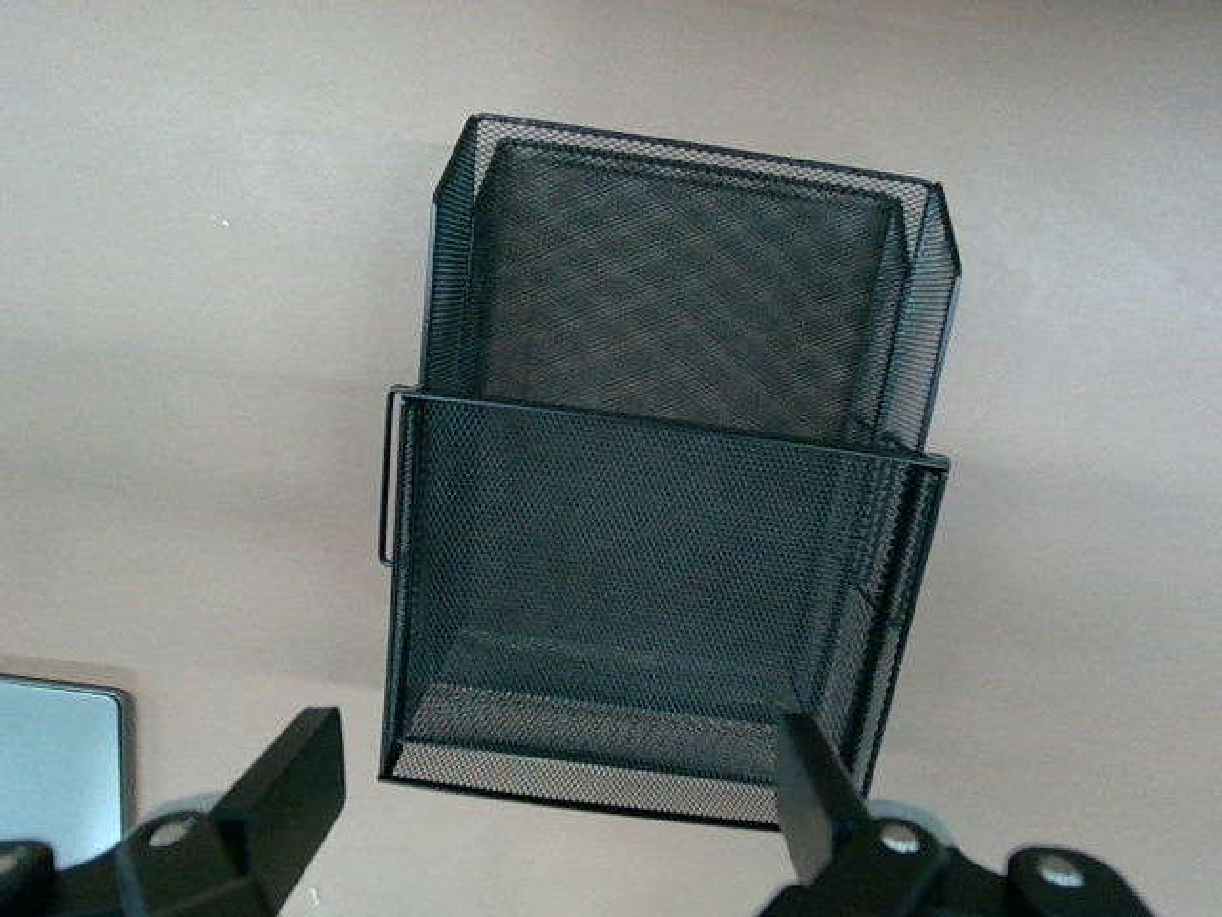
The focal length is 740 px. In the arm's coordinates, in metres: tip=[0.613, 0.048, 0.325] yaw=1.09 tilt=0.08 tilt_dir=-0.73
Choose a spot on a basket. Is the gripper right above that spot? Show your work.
Basket: pixel (669, 574)
Where the gripper would land: (603, 458)
Offset right in the image ≈ 0.043 m
Offset up in the image ≈ -0.078 m
Image right, in the arm's axes = (cos(yaw), sin(yaw)) = (cos(1.09), sin(1.09)) = (0.462, 0.887)
Image up, in the arm's axes = (-sin(yaw), cos(yaw)) = (-0.887, 0.462)
Move = offset right × image right + offset up × image up = 0.043 × (0.462, 0.887) + (-0.078) × (-0.887, 0.462) = (0.089, 0.002) m
Target = tip + move = (0.613, 0.048) + (0.089, 0.002) = (0.702, 0.050) m
Length of the move = √(0.089² + 0.002²) = 0.089 m
Lined up (within 0.02 m)? 0.089 ≥ 0.02, so no
